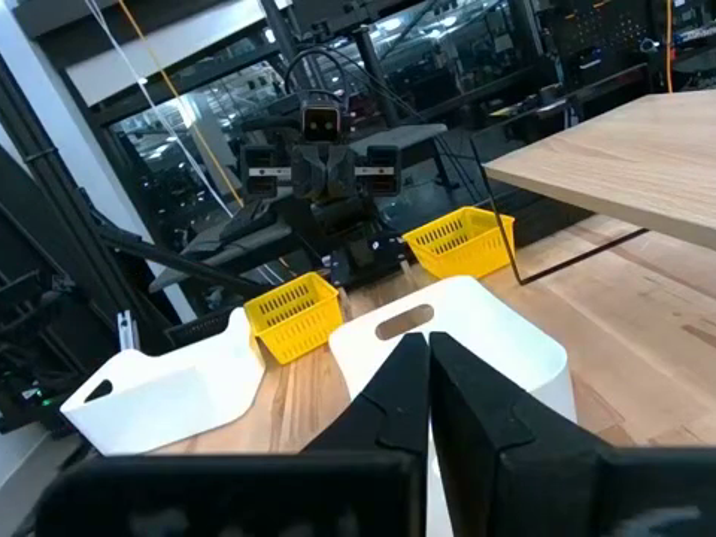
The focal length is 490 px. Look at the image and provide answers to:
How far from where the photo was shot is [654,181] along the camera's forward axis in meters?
0.269

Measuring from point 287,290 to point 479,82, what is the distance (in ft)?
9.517

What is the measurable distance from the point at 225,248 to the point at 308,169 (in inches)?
27.64

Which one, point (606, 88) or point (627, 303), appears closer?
point (627, 303)

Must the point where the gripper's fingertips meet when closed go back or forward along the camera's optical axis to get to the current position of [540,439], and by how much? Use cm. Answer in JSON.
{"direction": "back", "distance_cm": 4.9}

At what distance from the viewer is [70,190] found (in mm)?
717

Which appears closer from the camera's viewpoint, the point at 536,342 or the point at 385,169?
the point at 536,342

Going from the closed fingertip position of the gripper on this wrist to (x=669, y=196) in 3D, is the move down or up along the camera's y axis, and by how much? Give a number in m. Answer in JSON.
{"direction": "up", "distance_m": 0.057}

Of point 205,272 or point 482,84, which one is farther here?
point 482,84

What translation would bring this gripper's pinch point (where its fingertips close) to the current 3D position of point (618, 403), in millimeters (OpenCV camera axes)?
(164, 75, 217)

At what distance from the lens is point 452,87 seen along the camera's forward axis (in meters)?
3.162

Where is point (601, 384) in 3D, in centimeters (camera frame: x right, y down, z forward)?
(18.2, 8.6, 34.8)

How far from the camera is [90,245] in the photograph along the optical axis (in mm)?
735

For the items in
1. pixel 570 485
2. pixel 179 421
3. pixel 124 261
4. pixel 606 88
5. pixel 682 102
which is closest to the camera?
pixel 570 485

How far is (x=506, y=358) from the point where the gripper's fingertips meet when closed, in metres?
0.324

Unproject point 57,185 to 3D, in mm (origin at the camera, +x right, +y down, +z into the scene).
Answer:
(-419, -116, 704)

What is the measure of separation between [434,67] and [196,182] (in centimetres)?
171.2

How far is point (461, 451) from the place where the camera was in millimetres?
75

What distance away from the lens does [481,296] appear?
1.309 ft

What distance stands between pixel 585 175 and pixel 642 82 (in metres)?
2.441

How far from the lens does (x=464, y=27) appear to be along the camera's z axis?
10.104 feet

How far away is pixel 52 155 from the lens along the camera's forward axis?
2.296 ft

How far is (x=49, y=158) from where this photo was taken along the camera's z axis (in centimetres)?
69.4

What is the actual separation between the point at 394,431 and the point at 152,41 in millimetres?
3376

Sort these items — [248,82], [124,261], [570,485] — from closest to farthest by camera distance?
[570,485] → [124,261] → [248,82]

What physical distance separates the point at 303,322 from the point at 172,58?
9.424ft

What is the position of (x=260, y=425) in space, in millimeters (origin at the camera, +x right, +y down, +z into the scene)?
(-98, 159, 496)
